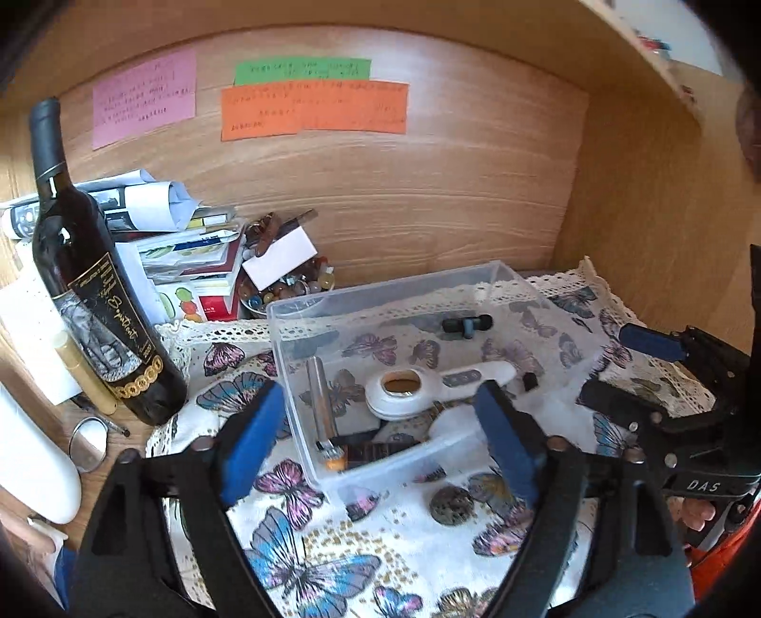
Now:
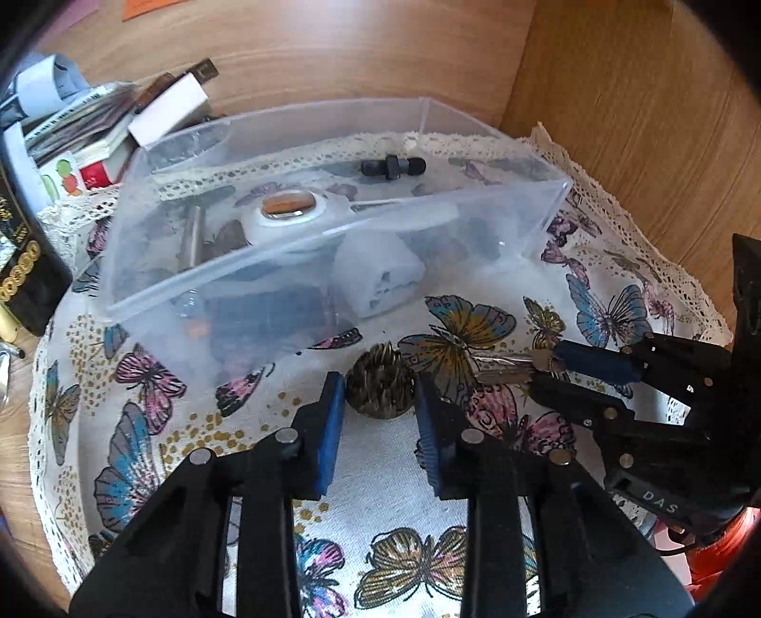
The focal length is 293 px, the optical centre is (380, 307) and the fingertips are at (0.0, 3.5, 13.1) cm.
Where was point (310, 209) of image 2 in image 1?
[417, 391]
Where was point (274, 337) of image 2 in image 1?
[389, 476]
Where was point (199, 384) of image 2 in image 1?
[334, 501]
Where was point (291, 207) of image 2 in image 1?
[403, 387]
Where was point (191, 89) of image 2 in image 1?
[300, 241]
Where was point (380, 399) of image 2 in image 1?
[455, 514]
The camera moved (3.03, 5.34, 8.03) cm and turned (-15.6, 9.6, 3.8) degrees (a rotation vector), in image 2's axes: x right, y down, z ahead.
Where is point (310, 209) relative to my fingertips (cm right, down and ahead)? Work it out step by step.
Match in image 1: (417, 391)
Lens distortion: too large to triangulate
Estimated depth ≈ 14.9 cm
Right of the camera ≈ -3.8 cm
Down from the camera ≈ -5.3 cm
From the fingertips = (right, down, depth) - fingertips = (-3.8, -5.3, 14.9) - (0.0, 3.5, 13.1) = (-3.8, -8.8, 1.8) cm
Would closing now pinch that exact spot? no
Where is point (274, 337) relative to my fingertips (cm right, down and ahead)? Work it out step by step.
Match in image 1: (389, 476)
Lens distortion: too large to triangulate
Estimated depth ≈ 12.0 cm
Right of the camera ≈ -4.6 cm
Down from the camera ≈ 1.3 cm
From the fingertips = (right, down, depth) - fingertips = (-4.6, 1.3, 12.0) - (0.0, 3.5, 13.1) = (-4.6, -2.2, -1.1) cm
Would closing now pinch that exact spot? no
